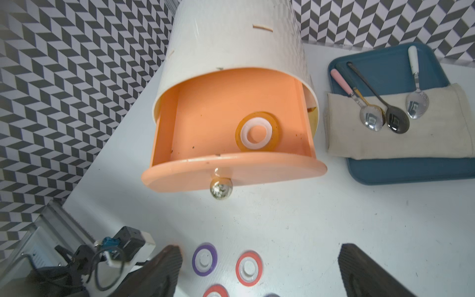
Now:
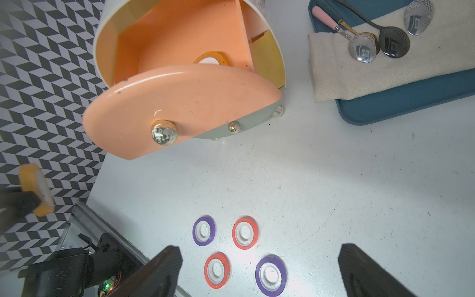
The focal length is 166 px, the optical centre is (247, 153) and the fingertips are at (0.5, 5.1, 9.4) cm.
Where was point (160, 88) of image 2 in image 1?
[243, 164]
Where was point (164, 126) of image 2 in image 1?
[224, 183]
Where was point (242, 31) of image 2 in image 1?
[303, 109]
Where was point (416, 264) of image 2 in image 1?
out of view
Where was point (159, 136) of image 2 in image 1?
[217, 191]
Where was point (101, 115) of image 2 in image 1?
[176, 172]
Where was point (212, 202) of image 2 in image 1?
[216, 230]
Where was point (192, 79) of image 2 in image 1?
[273, 161]
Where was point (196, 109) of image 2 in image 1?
[258, 174]
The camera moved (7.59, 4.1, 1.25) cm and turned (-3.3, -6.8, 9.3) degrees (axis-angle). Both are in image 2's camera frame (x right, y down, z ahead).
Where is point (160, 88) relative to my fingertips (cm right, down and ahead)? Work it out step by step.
Match in image 1: (243, 164)
Lens distortion: small
Corrected for the turn = (243, 164) rotated by (3.3, 6.8, -9.3) degrees = (264, 153)
Disparity in x = 264 - 160 = 104 px
Pixels from centre = 264 - 247 = 17 px
Depth = (focal length × move right - pixels from centre × move ahead) / disparity = (166 × 7.59 - 17 × 1.25) / 104 = (1259.94 - 21.25) / 104 = 1238.69 / 104 = 11.9 cm
Right of the camera ≈ -6.3 cm
Down from the camera ≈ -4.4 cm
From the fingertips = (right, down, depth) - fingertips = (-6.3, -4.4, 11.9) - (0.5, 5.1, 9.4) = (-6.8, -9.5, 2.5) cm
Would the fingertips close on that exact spot? no
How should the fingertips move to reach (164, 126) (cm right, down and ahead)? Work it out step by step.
Match in image 1: (224, 183)
Lens distortion: small
Corrected for the turn = (224, 183) rotated by (3.3, 6.8, -9.3) degrees = (248, 175)
Disparity in x = 248 - 164 = 84 px
Pixels from centre = 248 - 247 = 1 px
Depth = (focal length × move right - pixels from centre × move ahead) / disparity = (166 × 7.59 - 1 × 1.25) / 84 = (1259.94 - 1.25) / 84 = 1258.69 / 84 = 15.0 cm
Right of the camera = (x - centre x) × depth / focal length = (164 - 247) × 15.0 / 166 = -7.5 cm
Down from the camera = (y - centre y) × depth / focal length = (126 - 153) × 15.0 / 166 = -2.4 cm
From the fingertips = (right, down, depth) - fingertips = (-7.5, -2.4, 15.0) - (0.5, 5.1, 9.4) = (-8.0, -7.5, 5.6) cm
Would the fingertips close on that exact spot? no
